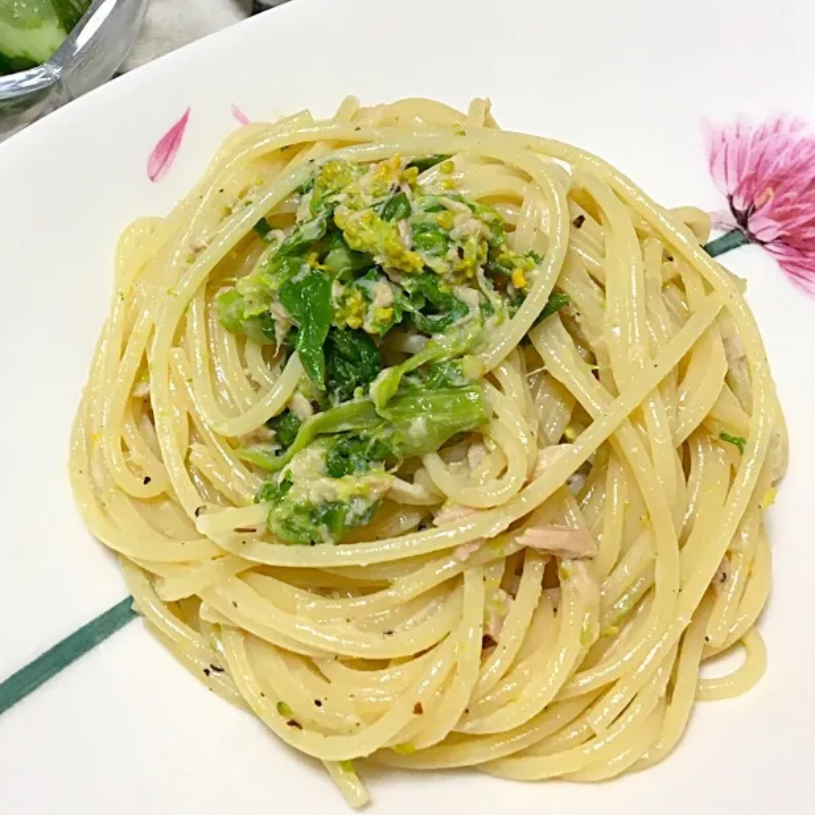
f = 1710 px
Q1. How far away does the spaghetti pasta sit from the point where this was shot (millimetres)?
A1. 317

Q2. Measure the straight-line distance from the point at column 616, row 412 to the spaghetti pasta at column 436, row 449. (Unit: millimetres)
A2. 35

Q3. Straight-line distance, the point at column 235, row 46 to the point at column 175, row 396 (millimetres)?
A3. 78

